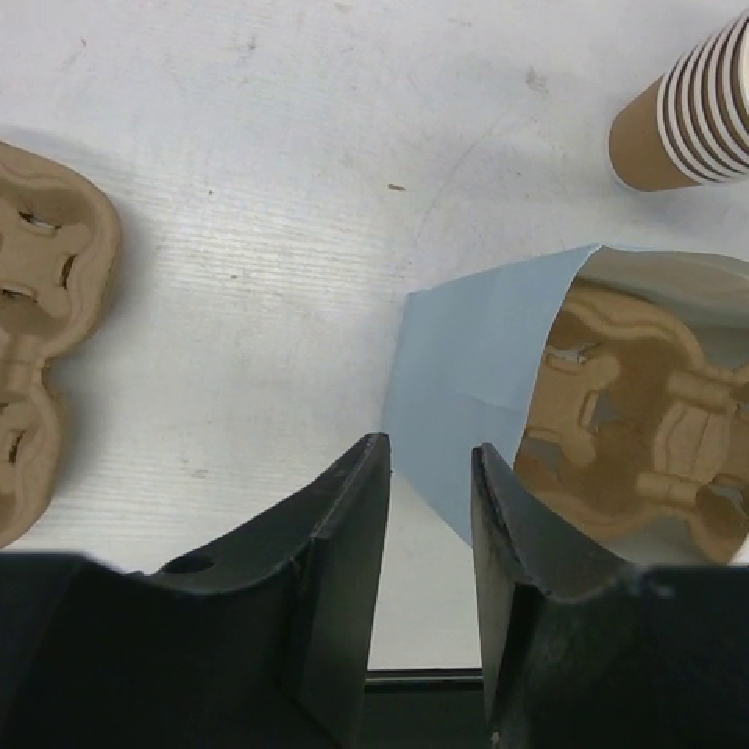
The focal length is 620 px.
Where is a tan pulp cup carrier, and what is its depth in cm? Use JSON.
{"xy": [35, 227], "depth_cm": 34.8}
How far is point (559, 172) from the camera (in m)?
0.450
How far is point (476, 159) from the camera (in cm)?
43.3
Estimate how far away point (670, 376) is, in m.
0.268
